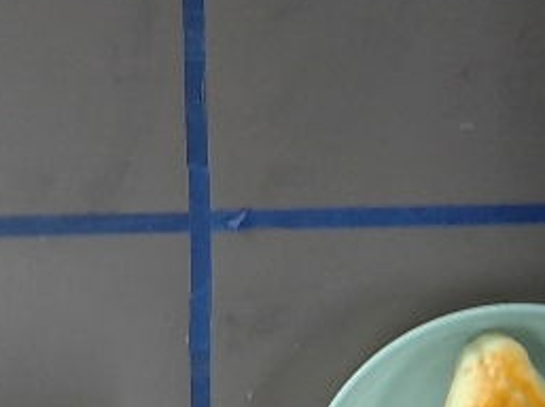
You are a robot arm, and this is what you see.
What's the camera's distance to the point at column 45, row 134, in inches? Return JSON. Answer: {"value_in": 17.7}
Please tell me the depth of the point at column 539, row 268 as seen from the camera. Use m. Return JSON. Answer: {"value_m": 0.480}
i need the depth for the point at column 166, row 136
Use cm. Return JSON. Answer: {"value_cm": 45.7}
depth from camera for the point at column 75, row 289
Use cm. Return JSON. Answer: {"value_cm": 45.8}
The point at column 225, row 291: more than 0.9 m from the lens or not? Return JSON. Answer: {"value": false}
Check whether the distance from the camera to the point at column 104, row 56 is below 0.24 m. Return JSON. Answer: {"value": false}
